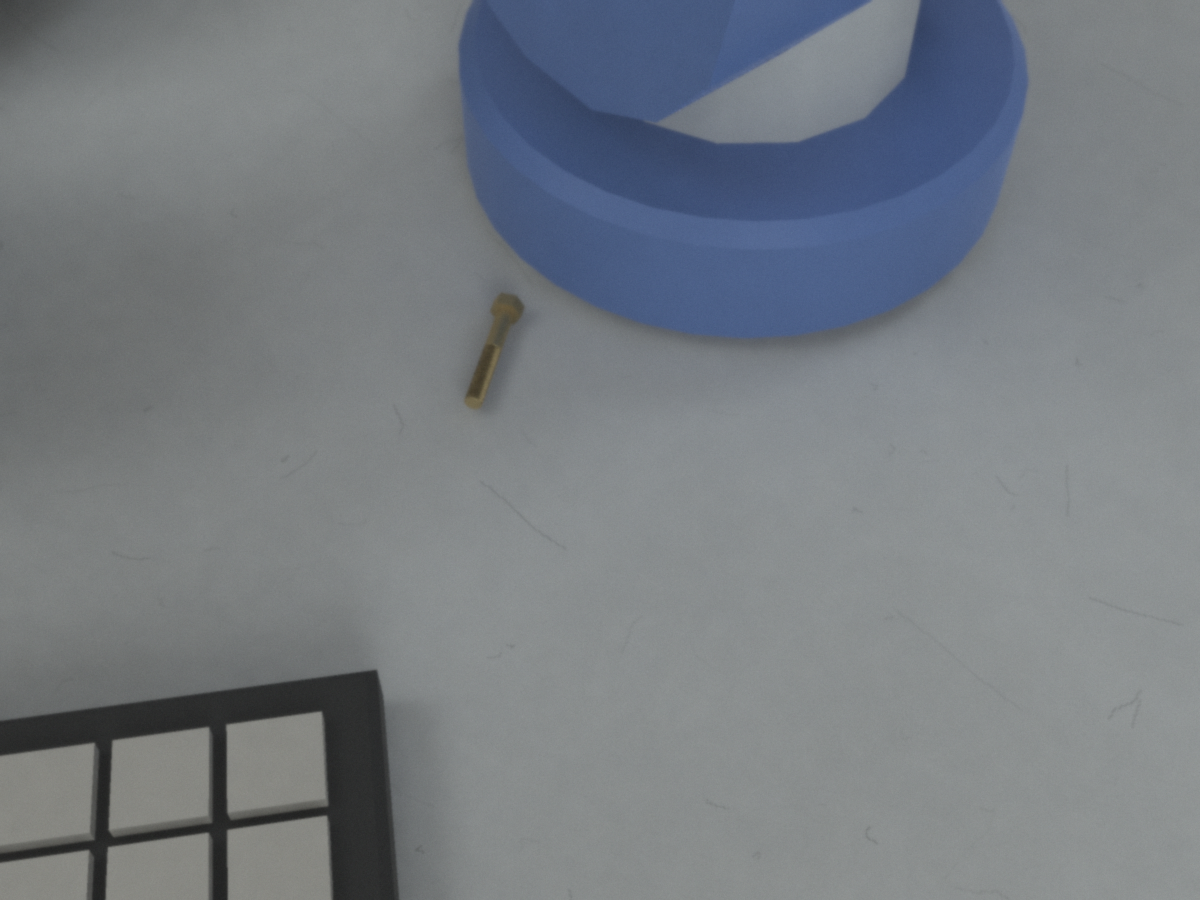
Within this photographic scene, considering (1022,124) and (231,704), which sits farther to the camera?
(1022,124)

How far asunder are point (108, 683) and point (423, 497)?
7.0cm

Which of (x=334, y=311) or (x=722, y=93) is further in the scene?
(x=334, y=311)

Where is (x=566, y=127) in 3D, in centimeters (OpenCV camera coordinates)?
(-0.7, -6.9, 31.8)

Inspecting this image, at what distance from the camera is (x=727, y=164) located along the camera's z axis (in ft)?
1.02

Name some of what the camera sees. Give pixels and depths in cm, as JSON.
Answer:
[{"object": "bolt", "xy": [493, 346], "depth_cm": 32.0}]

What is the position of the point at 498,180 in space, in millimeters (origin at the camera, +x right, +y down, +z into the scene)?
(-22, -59, 327)

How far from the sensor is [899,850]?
25.8 cm

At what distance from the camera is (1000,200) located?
35.5 cm

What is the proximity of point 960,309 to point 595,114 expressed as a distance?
9.2 cm

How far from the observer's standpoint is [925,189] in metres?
0.31

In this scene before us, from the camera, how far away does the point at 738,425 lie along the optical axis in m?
0.31

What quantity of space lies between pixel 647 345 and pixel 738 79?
61 millimetres

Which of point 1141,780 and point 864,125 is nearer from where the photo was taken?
point 1141,780

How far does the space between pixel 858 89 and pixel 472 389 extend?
0.335 feet

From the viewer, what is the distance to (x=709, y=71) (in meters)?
0.26

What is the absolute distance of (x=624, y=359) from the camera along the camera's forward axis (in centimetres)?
32.5

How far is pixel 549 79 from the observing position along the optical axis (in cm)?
32.7
